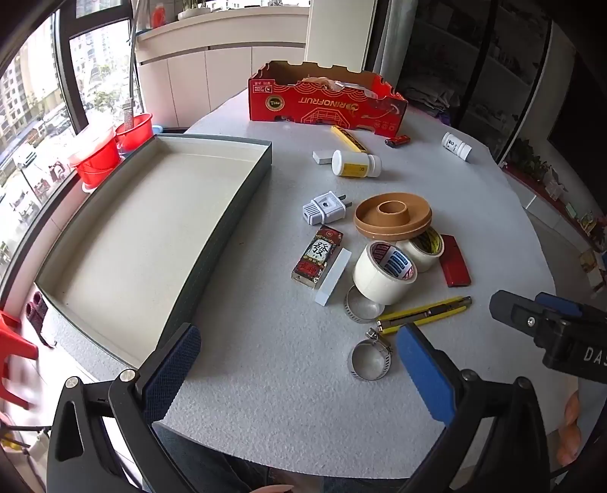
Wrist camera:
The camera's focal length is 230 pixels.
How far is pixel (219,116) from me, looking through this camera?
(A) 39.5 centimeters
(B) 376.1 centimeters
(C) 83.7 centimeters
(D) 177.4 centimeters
A
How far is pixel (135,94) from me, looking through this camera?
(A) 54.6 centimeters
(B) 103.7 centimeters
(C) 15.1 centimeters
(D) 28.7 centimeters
B
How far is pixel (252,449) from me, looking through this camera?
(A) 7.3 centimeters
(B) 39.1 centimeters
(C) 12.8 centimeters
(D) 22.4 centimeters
C
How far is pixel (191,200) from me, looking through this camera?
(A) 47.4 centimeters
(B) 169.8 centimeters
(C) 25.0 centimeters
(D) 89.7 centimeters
C
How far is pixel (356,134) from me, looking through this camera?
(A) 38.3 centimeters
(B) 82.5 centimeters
A
